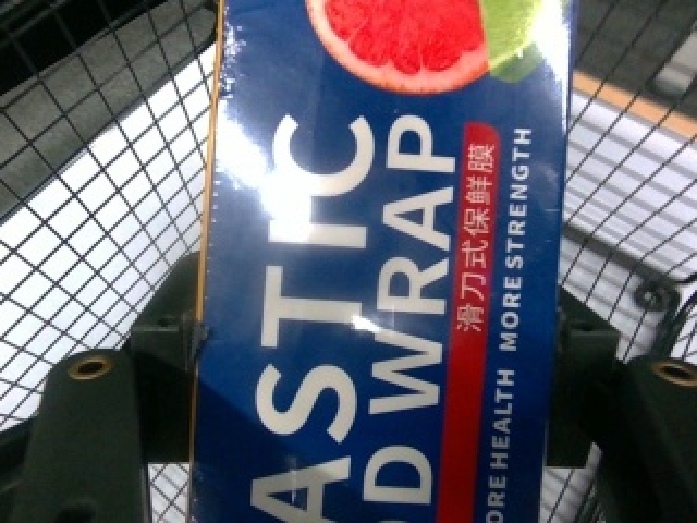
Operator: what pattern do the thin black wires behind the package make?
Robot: a criss-cross grid
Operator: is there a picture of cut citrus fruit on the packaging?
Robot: yes, there's a cut citrus fruit with red flesh pictured on it.
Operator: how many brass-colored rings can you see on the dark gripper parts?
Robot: there are two brass-colored rings.
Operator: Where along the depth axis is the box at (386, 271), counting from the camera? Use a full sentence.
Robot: The box at (386, 271) appears at a camera distance of 6.1 centimeters.
